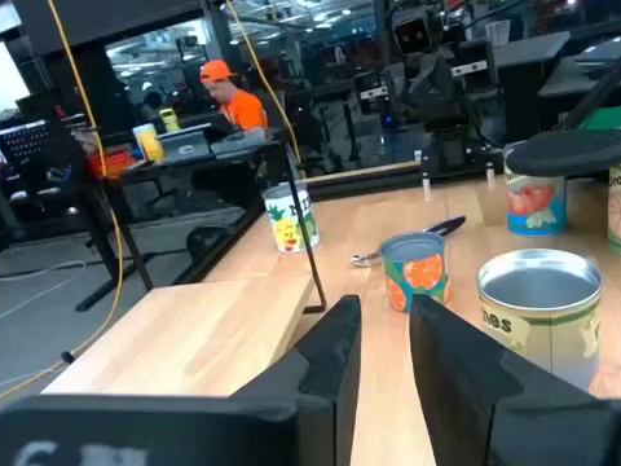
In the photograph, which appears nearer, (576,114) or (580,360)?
(580,360)

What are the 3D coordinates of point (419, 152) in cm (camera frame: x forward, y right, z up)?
(78.8, 21.0, 15.5)

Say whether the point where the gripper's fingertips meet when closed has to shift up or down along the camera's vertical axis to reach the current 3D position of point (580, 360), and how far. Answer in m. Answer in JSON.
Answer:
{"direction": "down", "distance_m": 0.054}

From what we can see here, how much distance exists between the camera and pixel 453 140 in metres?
0.684

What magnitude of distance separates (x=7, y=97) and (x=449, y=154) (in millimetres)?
4046

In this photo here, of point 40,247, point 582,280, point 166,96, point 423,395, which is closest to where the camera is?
point 423,395

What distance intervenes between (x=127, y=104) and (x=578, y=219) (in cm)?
385.8

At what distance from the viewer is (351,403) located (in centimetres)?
7.4

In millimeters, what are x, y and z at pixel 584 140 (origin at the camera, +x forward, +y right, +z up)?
(363, 251, 85)

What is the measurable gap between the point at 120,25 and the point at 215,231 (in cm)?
349.2

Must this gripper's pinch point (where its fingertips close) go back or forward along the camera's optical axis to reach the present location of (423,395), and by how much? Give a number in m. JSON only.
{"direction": "back", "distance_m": 0.020}

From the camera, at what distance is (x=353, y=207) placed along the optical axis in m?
0.709

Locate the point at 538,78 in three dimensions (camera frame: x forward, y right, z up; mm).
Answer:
(948, 541, 367)

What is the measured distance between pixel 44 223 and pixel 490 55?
15.183ft

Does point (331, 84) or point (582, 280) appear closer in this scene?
point (582, 280)

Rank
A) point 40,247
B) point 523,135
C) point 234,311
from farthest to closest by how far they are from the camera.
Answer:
point 40,247, point 523,135, point 234,311

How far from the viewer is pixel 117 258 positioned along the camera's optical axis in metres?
3.271

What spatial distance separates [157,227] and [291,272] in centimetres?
394.0

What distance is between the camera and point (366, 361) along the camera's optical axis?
0.350 meters

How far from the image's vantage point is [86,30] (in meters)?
3.476

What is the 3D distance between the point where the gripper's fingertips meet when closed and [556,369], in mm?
183

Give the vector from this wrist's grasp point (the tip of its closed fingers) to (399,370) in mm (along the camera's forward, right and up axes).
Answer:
(222, 52, -90)

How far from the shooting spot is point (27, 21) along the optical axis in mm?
3278

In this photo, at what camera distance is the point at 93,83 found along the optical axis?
363.4 cm

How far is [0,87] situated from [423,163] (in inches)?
158.33

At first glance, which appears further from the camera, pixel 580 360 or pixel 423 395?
pixel 580 360

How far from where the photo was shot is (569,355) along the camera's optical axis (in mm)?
226
